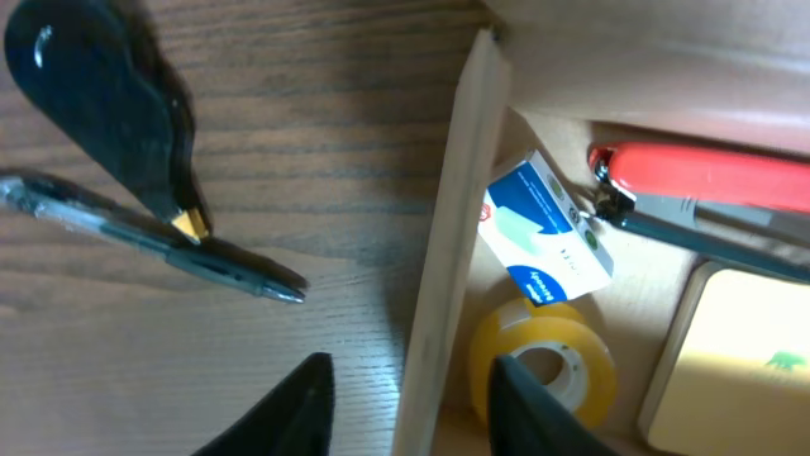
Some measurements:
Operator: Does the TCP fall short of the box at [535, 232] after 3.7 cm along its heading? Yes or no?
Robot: yes
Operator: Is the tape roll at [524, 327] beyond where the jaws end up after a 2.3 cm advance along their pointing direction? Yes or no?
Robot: yes
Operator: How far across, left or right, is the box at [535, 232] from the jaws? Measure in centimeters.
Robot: 4.5 cm to the right
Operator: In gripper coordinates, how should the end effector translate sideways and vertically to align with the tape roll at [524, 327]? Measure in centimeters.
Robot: 4.4 cm to the right, 2.9 cm down
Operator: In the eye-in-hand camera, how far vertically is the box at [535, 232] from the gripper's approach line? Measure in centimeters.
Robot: 0.8 cm up
